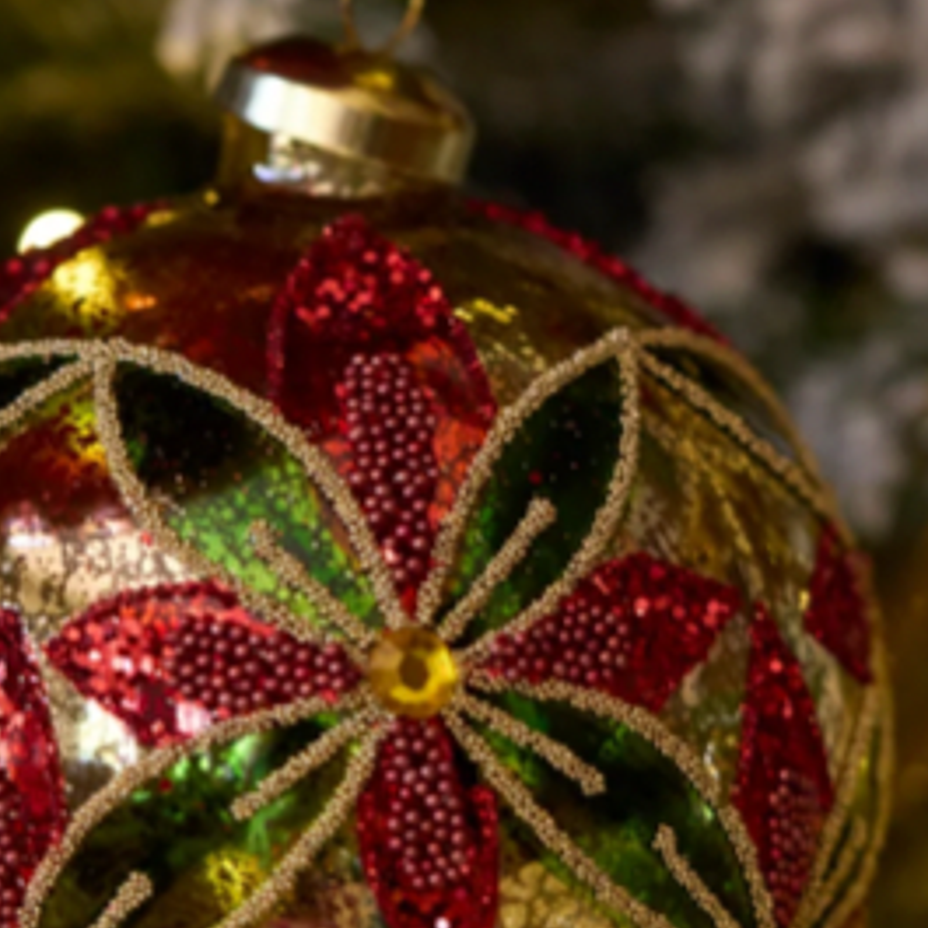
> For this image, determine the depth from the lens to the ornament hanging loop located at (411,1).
about 8.9 inches
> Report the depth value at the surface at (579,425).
about 7.9 inches
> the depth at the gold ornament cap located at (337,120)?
about 8.3 inches
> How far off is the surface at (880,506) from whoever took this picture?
about 12.4 inches
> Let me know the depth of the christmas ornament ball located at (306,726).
about 7.6 inches
